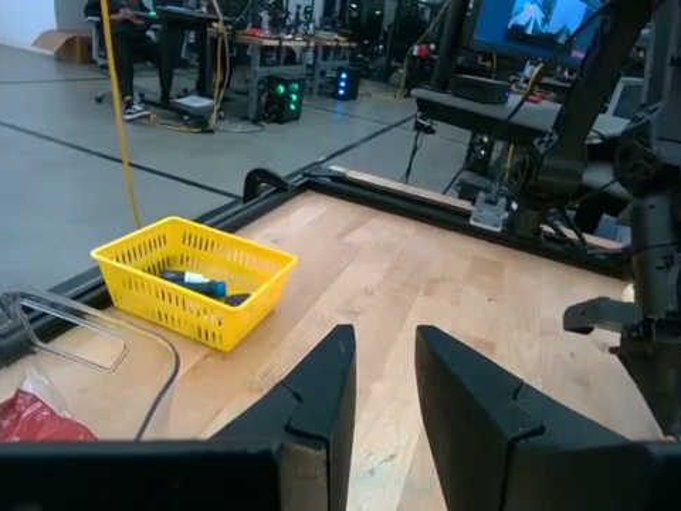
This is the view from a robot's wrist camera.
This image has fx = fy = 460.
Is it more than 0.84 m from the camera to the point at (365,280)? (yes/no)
No
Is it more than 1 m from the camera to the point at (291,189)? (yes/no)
No
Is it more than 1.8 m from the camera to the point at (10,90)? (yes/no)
Yes
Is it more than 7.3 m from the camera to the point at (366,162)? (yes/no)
No
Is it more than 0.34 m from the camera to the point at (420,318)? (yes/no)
Yes
